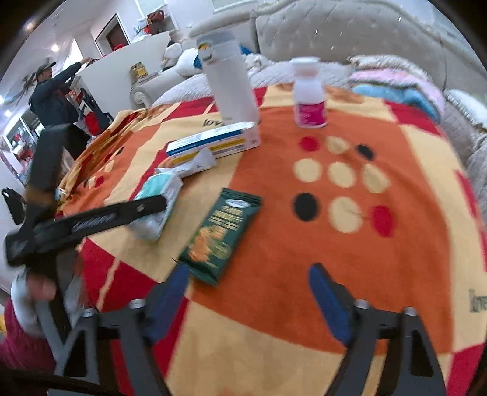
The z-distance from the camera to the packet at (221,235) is 170mm.
